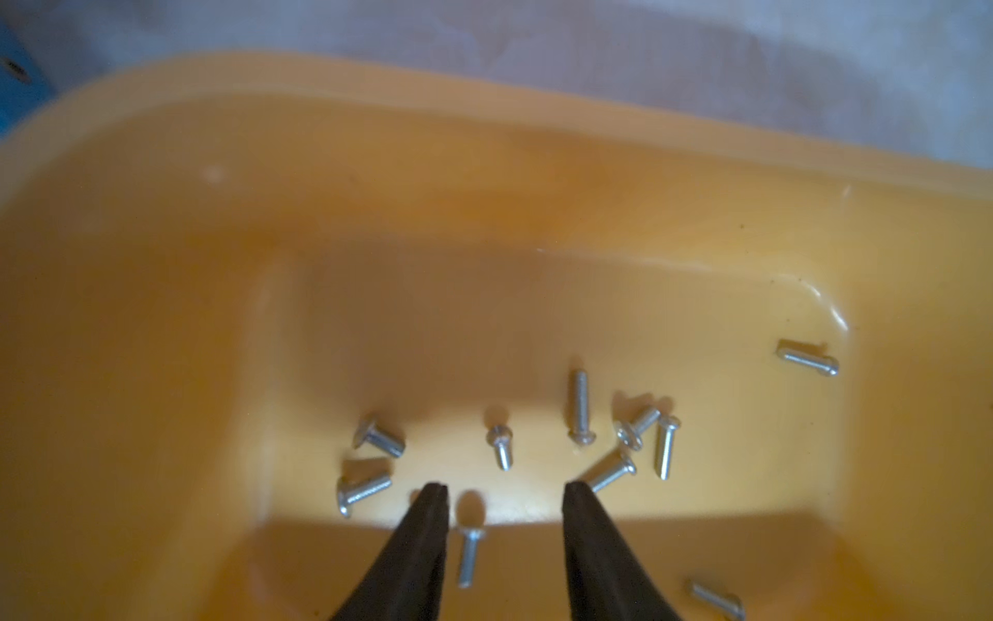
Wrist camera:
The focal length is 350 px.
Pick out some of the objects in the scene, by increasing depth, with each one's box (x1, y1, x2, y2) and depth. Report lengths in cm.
1. silver metal screw: [353, 419, 405, 458]; 11.2 cm
2. silver metal screw: [337, 474, 392, 518]; 11.3 cm
3. silver metal screw: [486, 425, 513, 471]; 11.9 cm
4. silver metal screw: [458, 528, 486, 588]; 12.2 cm
5. silver metal screw: [568, 369, 596, 446]; 12.4 cm
6. silver metal screw: [614, 406, 662, 451]; 12.8 cm
7. silver metal screw: [587, 450, 637, 493]; 12.8 cm
8. silver metal screw: [655, 415, 681, 480]; 12.9 cm
9. silver metal screw: [776, 347, 839, 377]; 13.7 cm

